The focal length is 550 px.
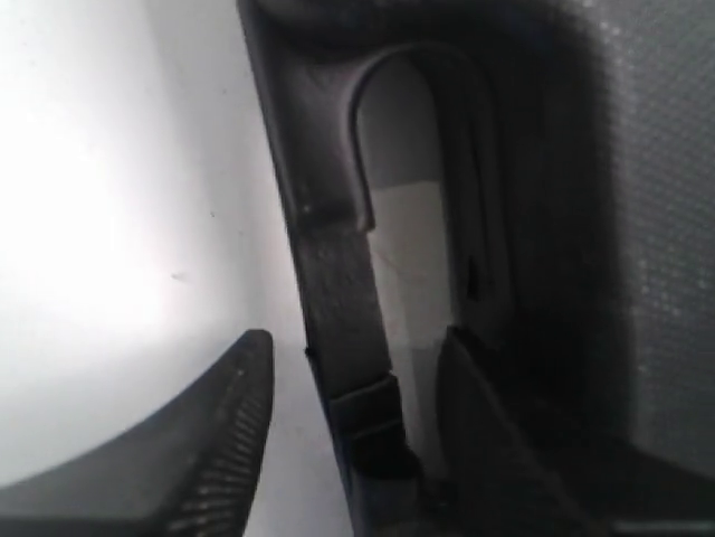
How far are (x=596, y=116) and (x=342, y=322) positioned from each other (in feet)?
0.187

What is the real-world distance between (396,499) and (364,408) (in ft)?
0.069

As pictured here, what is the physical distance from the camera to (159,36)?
4.90 inches

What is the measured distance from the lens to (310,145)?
9.6 centimetres

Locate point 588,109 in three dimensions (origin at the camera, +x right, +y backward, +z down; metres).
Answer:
(0.035, -0.084, -0.020)

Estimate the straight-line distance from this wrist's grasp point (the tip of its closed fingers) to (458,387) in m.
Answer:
0.023

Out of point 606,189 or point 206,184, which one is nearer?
point 606,189

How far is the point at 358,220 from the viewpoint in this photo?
0.102 m

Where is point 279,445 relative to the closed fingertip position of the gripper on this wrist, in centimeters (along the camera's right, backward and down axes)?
(-2.3, -3.4, 2.4)

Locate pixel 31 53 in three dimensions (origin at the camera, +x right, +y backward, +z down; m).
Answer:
(-0.069, -0.119, -0.041)

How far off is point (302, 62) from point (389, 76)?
46 millimetres

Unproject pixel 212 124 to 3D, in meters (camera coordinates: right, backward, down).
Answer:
(-0.034, -0.131, -0.028)

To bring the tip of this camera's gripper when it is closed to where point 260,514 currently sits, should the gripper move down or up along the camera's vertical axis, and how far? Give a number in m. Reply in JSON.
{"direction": "down", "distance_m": 0.045}

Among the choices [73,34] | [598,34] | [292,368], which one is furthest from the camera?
[292,368]

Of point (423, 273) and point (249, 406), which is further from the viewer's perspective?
point (423, 273)

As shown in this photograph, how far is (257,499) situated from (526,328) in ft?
0.308

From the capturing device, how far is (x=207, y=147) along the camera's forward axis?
0.132 metres

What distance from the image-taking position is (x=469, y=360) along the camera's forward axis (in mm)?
100

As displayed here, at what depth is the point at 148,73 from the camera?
0.125 m

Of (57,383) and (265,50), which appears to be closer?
(265,50)

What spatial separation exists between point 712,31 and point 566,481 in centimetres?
7.0

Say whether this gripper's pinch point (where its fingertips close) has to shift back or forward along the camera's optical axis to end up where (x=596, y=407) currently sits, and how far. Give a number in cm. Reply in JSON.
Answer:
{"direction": "back", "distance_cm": 2.1}

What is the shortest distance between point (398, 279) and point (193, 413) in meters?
0.078

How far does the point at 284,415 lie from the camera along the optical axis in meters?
0.152

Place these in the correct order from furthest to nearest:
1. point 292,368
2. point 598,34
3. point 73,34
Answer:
point 292,368, point 73,34, point 598,34

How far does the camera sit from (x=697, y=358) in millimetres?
97

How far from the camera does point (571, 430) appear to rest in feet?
0.253
